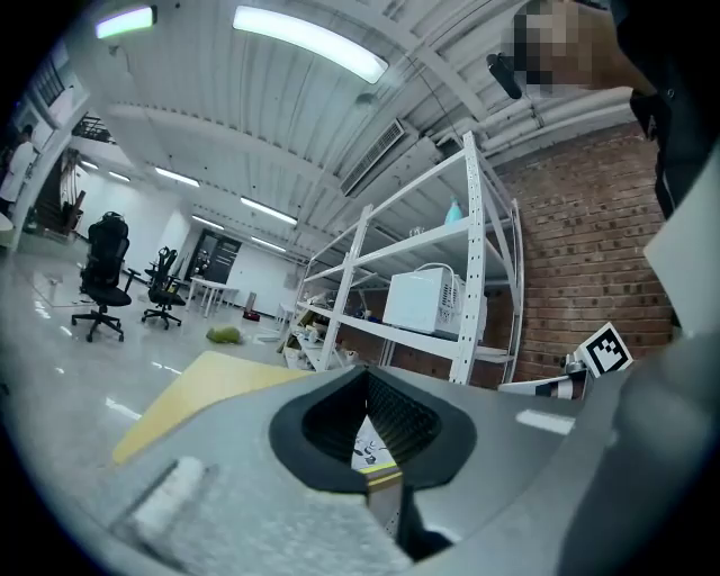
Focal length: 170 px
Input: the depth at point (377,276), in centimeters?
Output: Depth: 148.8 cm.
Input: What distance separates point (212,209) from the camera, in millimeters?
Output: It's roughly 3761 mm from the lens.
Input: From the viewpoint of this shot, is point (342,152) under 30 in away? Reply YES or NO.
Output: NO
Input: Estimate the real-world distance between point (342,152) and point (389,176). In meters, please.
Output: ~0.726 m
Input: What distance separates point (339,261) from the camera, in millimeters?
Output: Close to 2700 mm.
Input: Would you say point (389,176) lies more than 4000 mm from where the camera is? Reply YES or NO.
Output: NO
